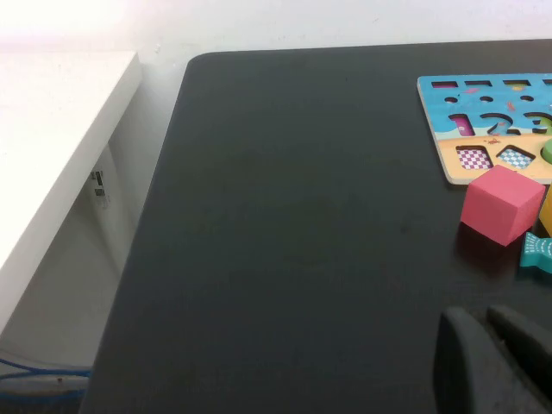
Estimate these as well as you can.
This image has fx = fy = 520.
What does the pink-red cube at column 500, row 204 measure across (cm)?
5.3 centimetres.
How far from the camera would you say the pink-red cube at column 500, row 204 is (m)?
0.365 metres.
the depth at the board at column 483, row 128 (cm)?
48.8 centimetres.
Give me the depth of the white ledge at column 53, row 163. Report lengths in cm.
46.4 centimetres.
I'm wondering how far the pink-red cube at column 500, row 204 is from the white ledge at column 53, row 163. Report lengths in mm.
367 millimetres.
